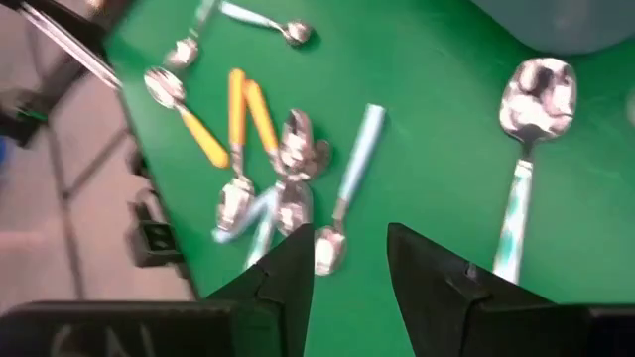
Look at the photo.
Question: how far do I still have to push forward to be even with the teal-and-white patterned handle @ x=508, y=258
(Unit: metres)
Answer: Still 0.09 m.

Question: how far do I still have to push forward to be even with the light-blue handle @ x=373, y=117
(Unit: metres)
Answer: Still 0.19 m.

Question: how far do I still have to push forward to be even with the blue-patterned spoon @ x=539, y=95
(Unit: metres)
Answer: Still 0.13 m.

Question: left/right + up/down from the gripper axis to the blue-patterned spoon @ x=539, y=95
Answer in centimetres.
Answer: To line the gripper up with the blue-patterned spoon @ x=539, y=95 in its own frame, it should move 14 cm to the right and 3 cm up.

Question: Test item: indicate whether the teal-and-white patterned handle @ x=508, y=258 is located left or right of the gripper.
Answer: Right, no doubt.

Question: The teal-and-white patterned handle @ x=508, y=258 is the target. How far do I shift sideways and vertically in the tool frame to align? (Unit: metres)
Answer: Move the gripper 0.12 m to the right and 0.07 m down.

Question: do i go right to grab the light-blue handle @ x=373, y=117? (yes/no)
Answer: yes

